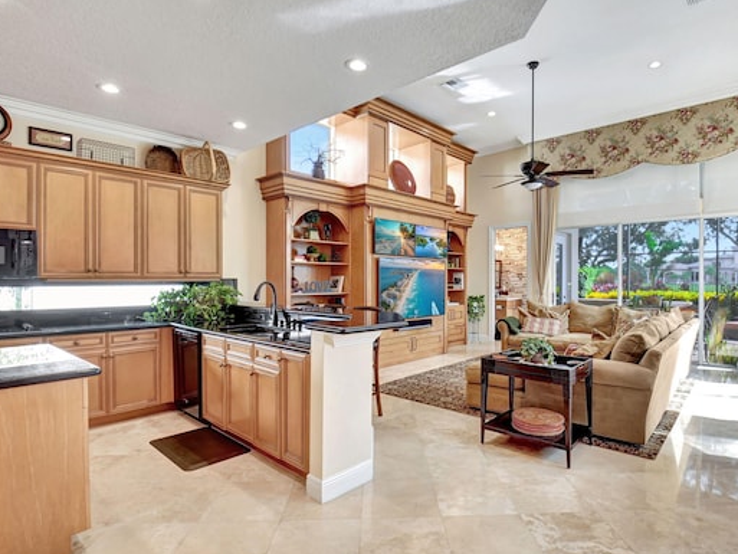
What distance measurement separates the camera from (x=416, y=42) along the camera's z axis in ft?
8.68

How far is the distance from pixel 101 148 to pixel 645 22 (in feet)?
17.8

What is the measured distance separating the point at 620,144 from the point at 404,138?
352cm

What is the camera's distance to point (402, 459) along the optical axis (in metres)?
3.03

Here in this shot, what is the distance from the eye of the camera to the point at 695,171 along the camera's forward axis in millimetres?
5917

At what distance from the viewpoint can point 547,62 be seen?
4.76 meters

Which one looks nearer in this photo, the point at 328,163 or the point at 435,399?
the point at 435,399

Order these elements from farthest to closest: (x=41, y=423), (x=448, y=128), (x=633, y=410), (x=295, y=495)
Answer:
(x=448, y=128) → (x=633, y=410) → (x=295, y=495) → (x=41, y=423)

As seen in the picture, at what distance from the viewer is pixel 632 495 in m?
2.40

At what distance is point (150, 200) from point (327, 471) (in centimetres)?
328

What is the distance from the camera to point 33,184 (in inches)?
149

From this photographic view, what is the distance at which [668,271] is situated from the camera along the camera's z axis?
6.26m

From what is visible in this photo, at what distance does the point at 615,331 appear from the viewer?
225 inches

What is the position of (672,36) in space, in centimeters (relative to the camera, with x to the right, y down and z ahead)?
(320, -253, 415)

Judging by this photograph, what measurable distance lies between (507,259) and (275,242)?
6.67m

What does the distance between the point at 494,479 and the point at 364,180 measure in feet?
14.0

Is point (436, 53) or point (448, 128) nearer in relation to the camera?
point (436, 53)

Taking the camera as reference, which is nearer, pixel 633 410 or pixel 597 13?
pixel 633 410

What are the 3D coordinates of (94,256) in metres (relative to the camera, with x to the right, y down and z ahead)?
(-2.50, -0.18, 4.07)

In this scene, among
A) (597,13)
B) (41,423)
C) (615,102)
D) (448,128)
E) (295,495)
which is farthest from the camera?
(448,128)

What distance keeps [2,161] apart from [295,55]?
8.70 ft

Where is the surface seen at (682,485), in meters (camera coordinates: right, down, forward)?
(1.99, 1.33, 2.49)

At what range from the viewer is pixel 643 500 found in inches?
92.3
